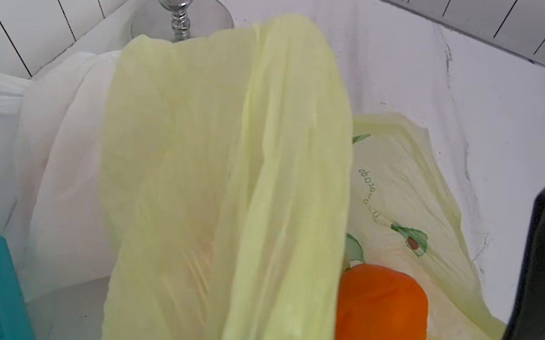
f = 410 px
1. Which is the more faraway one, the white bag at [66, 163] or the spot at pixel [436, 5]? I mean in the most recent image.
spot at pixel [436, 5]
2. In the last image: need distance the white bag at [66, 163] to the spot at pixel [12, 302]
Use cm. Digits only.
9.9
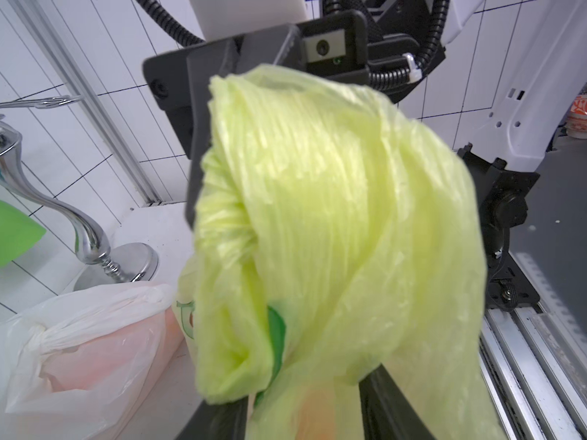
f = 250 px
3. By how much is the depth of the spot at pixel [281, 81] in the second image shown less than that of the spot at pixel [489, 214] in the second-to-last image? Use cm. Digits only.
39.7
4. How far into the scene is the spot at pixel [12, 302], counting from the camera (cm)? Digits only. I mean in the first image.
27.5
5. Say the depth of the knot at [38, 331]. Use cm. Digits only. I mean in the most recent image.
28.5
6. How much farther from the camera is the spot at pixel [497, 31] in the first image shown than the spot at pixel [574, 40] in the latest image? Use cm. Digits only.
41.1
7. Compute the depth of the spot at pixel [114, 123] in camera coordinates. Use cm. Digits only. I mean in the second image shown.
62.4
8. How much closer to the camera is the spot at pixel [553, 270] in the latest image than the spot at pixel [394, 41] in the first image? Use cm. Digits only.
24.3
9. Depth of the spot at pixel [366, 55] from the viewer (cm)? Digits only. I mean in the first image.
55.4
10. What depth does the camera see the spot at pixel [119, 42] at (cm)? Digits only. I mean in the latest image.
51.5
